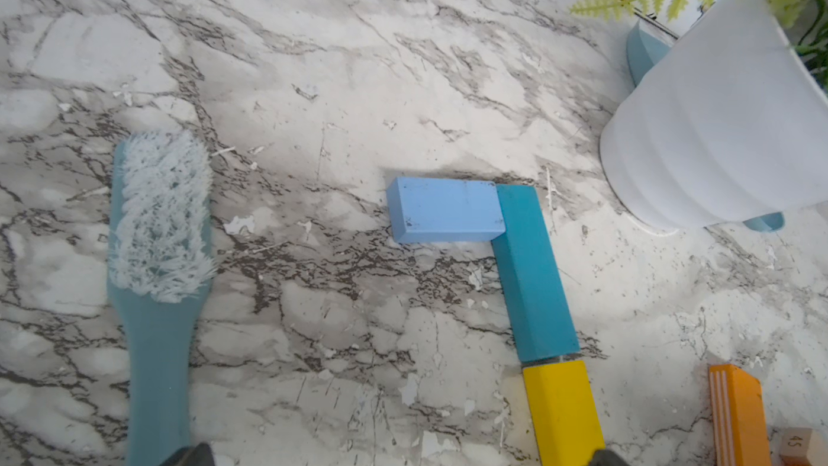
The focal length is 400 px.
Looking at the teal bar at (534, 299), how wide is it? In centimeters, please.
3.0 centimeters
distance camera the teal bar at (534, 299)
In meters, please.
0.206 meters, roughly.
